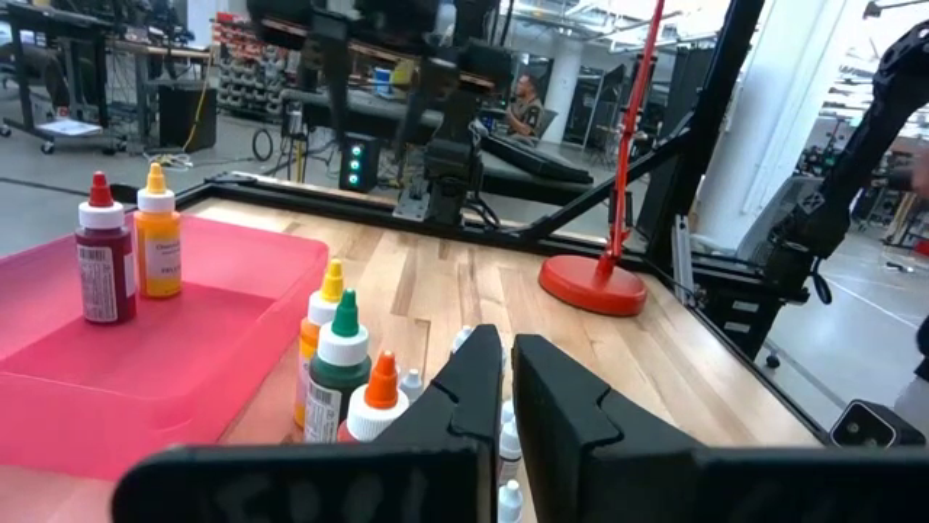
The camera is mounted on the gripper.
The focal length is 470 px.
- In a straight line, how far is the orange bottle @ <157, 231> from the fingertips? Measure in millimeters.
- 427 mm
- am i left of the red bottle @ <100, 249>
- No
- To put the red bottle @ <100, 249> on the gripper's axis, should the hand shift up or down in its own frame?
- Down
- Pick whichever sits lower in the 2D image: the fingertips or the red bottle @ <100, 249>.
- The fingertips
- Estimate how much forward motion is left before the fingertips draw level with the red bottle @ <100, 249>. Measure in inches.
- 10.0 in
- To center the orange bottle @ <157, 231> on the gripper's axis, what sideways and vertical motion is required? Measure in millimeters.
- Left: 291 mm; down: 59 mm
